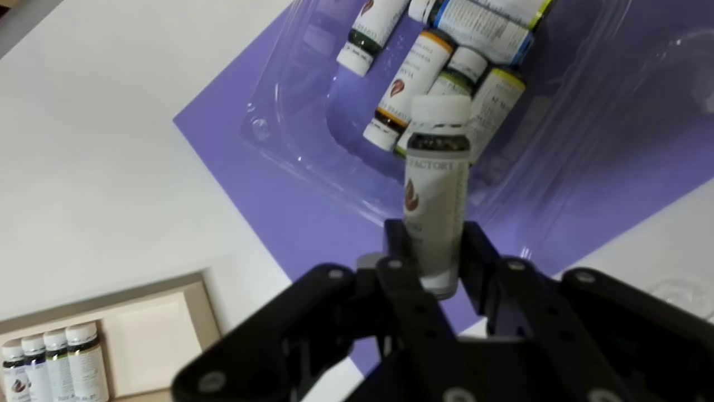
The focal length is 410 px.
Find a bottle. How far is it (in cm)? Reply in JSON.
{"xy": [437, 147], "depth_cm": 14.8}
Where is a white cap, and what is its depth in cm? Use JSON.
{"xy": [355, 59], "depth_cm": 27.7}
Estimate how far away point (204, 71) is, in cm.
31.2
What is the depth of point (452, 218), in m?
0.154
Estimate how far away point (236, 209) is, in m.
0.323
